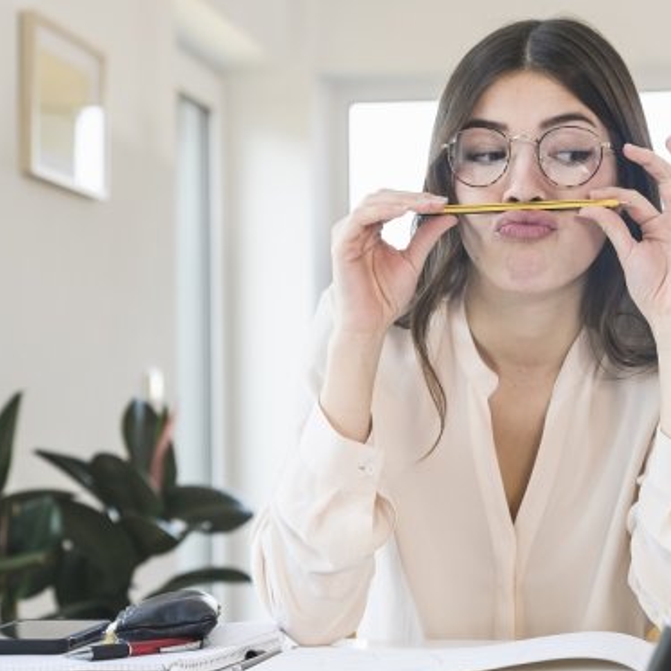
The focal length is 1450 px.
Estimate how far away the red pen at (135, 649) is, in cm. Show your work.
Edges: (70, 655), (201, 642)
Physical size parallel to the image plane ≈ 11.0 cm
Size in the image = sqrt((201 - 70)^2 + (655 - 642)^2) = 132 px
Depth = focal length * physical size / size in the image = 1450 * 11.0 / 132 = 120.8 cm
